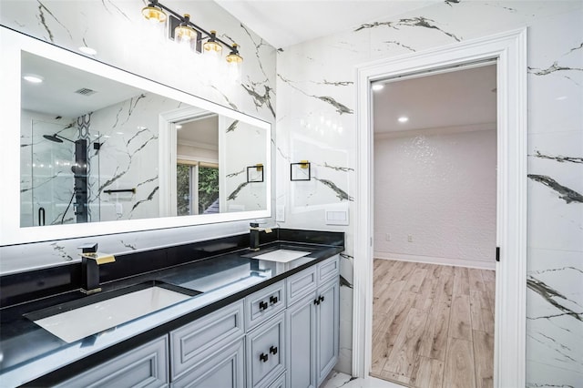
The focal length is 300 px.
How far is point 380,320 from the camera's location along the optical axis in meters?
3.02

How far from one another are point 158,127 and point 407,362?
2416 millimetres

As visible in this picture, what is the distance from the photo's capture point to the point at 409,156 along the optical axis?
5539mm

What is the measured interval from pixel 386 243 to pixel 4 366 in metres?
5.71

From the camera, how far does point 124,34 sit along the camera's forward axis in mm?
1406

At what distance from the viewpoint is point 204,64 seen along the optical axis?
1.83m

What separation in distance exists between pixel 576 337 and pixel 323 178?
1711mm

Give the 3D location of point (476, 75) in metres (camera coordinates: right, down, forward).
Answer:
(1.91, -1.23, 3.05)

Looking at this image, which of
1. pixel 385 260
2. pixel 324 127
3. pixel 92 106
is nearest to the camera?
pixel 92 106

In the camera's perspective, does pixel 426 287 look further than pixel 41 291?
Yes

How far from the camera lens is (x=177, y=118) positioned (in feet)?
5.51

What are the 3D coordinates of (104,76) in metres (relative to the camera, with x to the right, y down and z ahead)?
(-0.85, -0.53, 1.34)

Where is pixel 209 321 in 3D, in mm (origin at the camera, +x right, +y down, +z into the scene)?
(-297, 466, 1077)

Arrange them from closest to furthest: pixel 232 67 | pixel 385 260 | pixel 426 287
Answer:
pixel 232 67 → pixel 426 287 → pixel 385 260

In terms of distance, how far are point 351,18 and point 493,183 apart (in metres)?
4.16

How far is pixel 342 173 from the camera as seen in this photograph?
7.31 ft

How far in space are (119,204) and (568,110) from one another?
7.76ft

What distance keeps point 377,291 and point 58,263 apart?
3.53 metres

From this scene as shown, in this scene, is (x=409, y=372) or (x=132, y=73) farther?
(x=409, y=372)

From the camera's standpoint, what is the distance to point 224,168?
2.04 metres

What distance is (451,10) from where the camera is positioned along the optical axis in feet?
6.17

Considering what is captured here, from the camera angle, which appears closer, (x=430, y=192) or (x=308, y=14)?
(x=308, y=14)

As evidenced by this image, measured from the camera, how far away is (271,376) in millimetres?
1441
